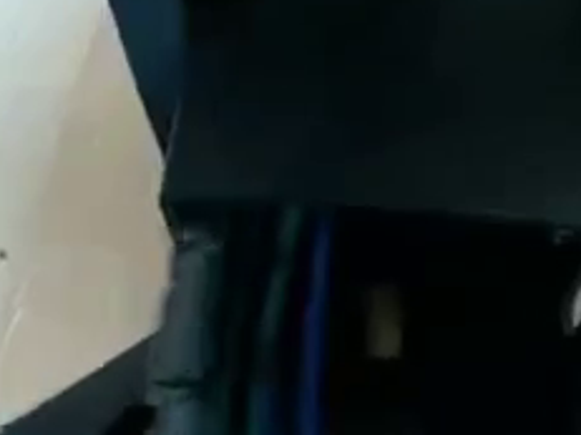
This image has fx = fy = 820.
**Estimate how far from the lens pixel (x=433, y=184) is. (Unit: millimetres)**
Approximately 89 millimetres.

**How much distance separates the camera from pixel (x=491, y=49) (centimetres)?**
Depth: 10.0 centimetres.

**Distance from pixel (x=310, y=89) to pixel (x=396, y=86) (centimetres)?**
Around 1.0 centimetres, point to point.

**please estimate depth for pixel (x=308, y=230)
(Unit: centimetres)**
I'd estimate 9.2 centimetres.

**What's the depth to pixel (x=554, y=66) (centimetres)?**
The camera is 9.8 centimetres from pixel (x=554, y=66).

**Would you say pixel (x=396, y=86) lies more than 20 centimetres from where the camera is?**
no

